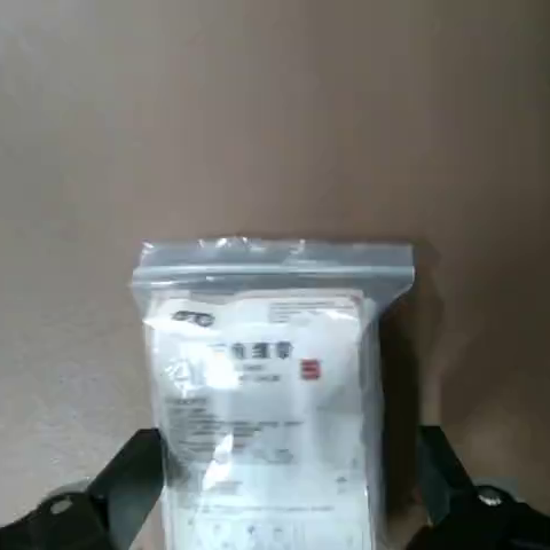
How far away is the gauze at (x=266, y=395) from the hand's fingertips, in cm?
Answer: 3.3 cm
